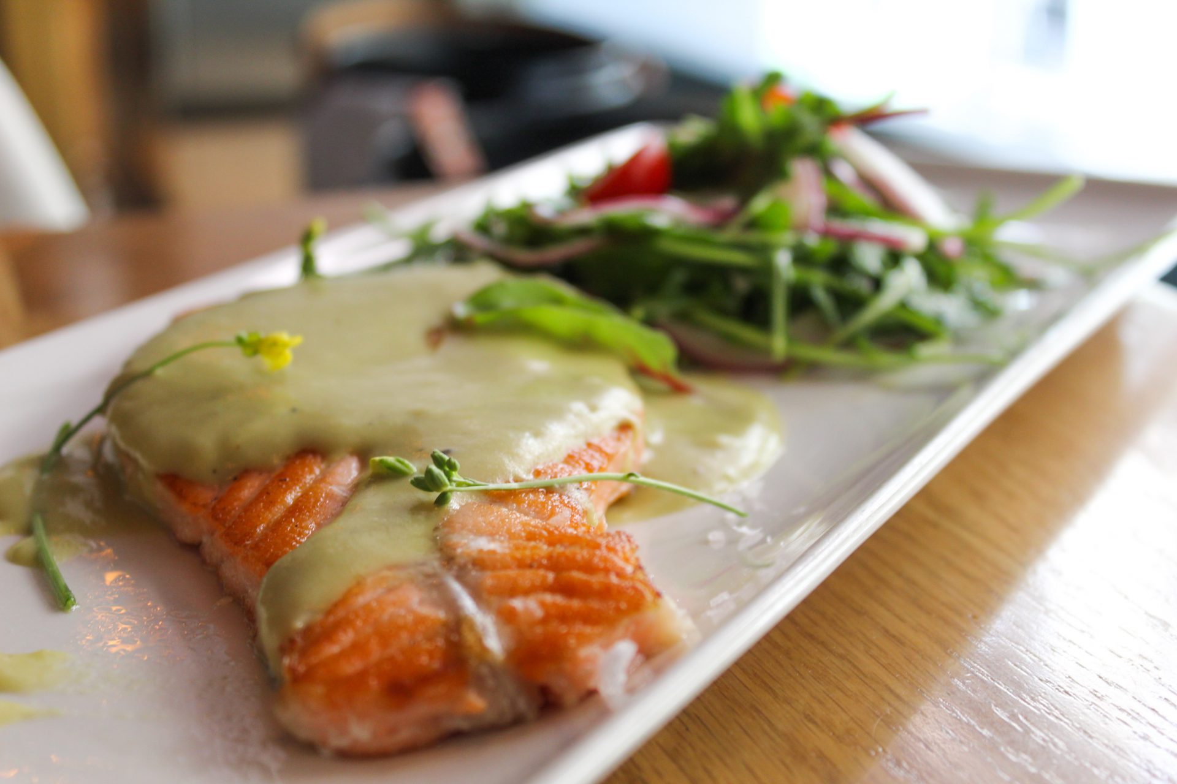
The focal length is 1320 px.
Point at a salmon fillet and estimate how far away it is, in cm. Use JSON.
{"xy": [442, 608], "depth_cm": 19.9}
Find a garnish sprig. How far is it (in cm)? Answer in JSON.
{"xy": [458, 482], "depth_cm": 21.3}
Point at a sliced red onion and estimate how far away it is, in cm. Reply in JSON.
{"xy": [650, 204], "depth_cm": 32.5}
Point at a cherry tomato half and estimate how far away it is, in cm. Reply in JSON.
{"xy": [634, 175], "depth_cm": 34.0}
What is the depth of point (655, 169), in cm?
34.4
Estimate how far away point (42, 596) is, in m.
0.22
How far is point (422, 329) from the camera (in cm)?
26.6
